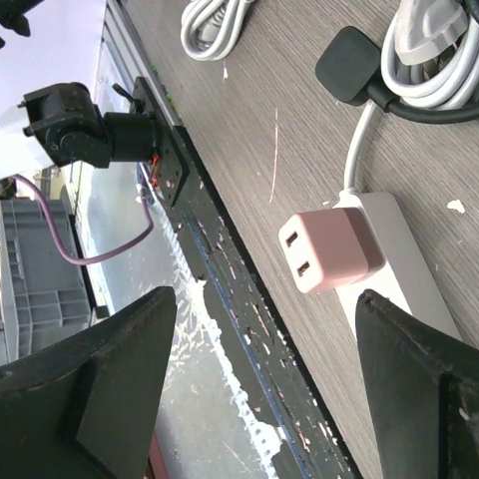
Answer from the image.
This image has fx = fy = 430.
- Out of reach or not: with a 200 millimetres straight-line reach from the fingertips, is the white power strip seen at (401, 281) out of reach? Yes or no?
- No
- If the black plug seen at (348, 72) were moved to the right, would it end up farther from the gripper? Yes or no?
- Yes
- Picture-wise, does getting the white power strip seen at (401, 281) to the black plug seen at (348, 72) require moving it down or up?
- Up
